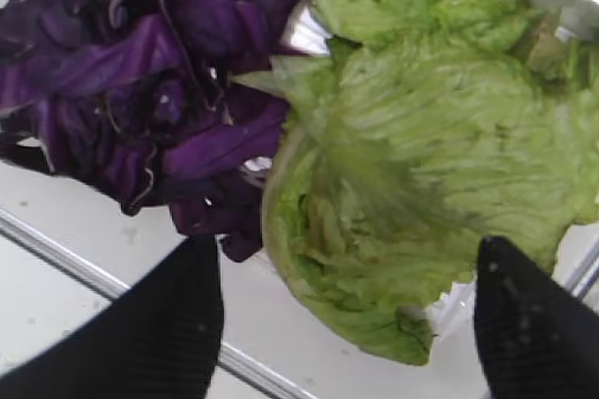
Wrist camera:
If the cabbage had been mistakenly moved to exactly where the lettuce is, which way would it need to go back in the image, right or left? Left
Taking horizontal pixel position as a number rising toward the right, does the cabbage score higher than the lettuce? No
Treating the image as a 2D array with row 0 at the bottom, is the lettuce in a higher-numbered row than the cabbage? No
If this picture were rotated 90 degrees clockwise, which of the cabbage or the lettuce would be further left? The lettuce
